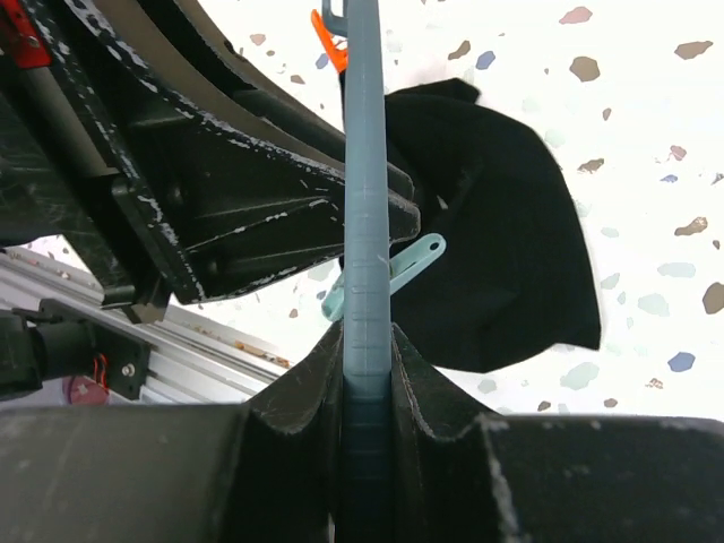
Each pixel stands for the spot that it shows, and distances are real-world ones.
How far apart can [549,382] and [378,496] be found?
0.890ft

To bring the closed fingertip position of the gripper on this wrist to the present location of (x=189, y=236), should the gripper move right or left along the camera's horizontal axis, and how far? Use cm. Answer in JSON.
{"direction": "left", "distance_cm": 5.4}

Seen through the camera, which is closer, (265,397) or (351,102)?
(265,397)

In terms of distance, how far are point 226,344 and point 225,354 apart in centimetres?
1.1

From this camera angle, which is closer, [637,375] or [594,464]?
[594,464]

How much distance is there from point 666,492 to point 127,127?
12.4cm

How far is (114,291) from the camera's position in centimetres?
13.3

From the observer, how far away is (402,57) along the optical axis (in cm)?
36.4

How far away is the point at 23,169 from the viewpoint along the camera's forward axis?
105 millimetres

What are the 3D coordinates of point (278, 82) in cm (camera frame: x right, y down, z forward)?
(-8.6, -18.4, 41.5)

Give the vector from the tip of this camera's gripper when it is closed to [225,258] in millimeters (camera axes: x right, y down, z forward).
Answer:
(-48, -25, 3)

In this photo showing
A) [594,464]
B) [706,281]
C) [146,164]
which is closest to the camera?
[594,464]

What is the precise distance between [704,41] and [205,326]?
472 mm

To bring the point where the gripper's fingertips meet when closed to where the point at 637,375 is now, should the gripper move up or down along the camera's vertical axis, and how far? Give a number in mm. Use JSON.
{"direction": "down", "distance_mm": 48}

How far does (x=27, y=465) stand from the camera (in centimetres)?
3.2

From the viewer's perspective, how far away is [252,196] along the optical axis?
0.450ft

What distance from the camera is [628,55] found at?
0.296m

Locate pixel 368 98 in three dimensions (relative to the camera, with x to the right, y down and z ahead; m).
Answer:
(-0.001, -0.048, 0.118)

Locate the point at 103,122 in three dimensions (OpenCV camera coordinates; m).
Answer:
(-0.063, -0.037, 0.104)

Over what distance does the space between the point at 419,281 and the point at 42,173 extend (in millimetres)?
276

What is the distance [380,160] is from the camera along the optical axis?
4.41 inches

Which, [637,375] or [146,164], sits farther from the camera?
[637,375]

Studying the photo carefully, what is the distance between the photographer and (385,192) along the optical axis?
109mm

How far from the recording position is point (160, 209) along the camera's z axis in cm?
12.2

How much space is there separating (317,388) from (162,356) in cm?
46.2

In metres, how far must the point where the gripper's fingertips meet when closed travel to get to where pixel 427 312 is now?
0.211

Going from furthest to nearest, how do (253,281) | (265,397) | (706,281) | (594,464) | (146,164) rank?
1. (706,281)
2. (253,281)
3. (146,164)
4. (265,397)
5. (594,464)
